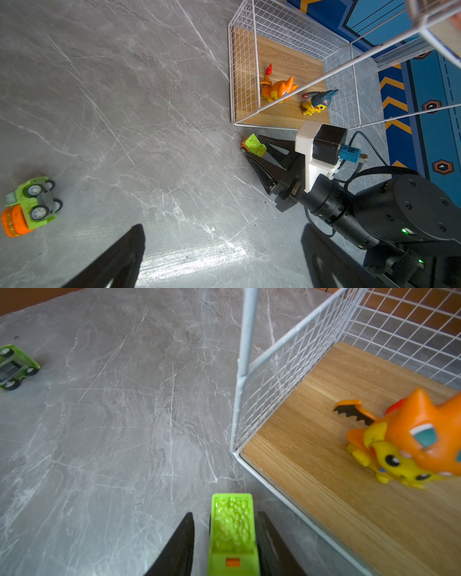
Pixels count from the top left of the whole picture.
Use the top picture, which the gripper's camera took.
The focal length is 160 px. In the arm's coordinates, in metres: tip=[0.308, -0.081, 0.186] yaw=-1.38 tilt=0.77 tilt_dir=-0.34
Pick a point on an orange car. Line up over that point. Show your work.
Orange car: at (255, 145)
Where the gripper would land: (172, 195)
Offset right in the image ≈ 0.136 m
Offset up in the image ≈ 0.078 m
Image right, in the arm's axes = (cos(yaw), sin(yaw)) = (cos(-1.38), sin(-1.38)) = (0.190, -0.982)
Image up, in the arm's axes = (-sin(yaw), cos(yaw)) = (0.982, 0.190)
Move = offset right * image right + offset up * image up = 0.136 * (0.190, -0.982) + 0.078 * (0.982, 0.190) = (0.102, -0.119) m
New position = tip + move = (0.308, -0.081) + (0.102, -0.119) = (0.410, -0.200) m
Length of the move = sqrt(0.102^2 + (-0.119)^2) = 0.157 m
Lined up before moving (within 0.02 m)? 0.157 >= 0.02, so no
